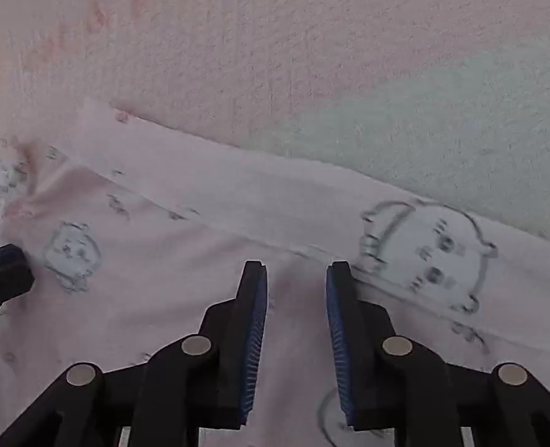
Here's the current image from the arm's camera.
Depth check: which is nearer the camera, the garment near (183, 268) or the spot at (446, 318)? The nearer one is the spot at (446, 318).
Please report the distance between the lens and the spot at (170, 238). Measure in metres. Its depth is about 0.158m.
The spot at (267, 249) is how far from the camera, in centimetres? That's 14.4cm.
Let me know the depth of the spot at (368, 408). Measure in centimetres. Roughly 6.8cm from the viewpoint.
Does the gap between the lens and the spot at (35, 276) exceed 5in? Yes.
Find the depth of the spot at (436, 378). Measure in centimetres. About 6.8cm.
